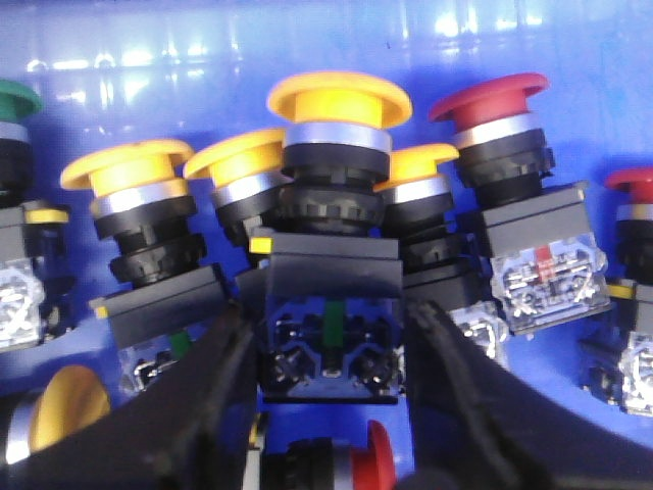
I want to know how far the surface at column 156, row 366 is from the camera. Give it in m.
about 0.141 metres
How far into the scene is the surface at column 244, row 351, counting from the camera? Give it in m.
about 0.094 metres
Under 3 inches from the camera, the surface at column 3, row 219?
no
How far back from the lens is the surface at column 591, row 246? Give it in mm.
about 155 millimetres
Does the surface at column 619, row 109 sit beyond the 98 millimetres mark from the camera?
yes
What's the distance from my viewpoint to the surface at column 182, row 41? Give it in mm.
about 176 millimetres
